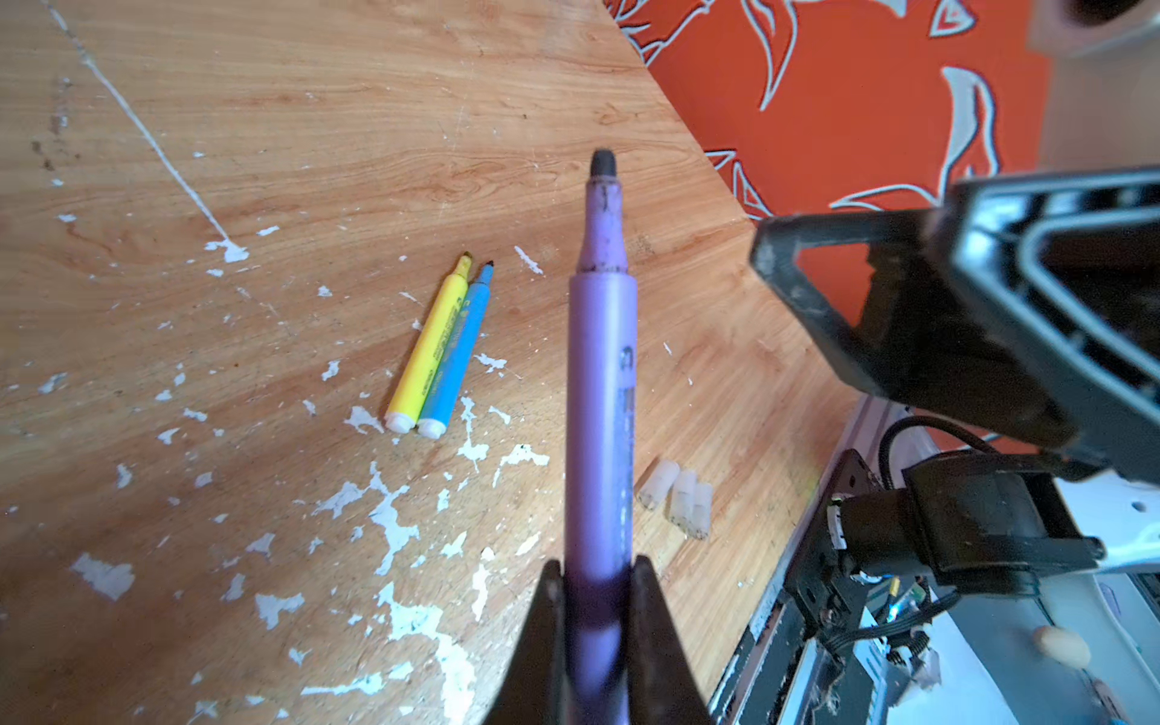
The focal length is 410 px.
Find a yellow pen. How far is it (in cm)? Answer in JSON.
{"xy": [408, 399], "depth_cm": 21.6}
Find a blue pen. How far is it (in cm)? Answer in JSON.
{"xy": [453, 368], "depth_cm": 23.6}
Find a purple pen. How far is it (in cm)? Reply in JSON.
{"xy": [602, 306], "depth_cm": 8.5}
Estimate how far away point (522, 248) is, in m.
0.32
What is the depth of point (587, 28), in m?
0.54
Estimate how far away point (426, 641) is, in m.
0.19
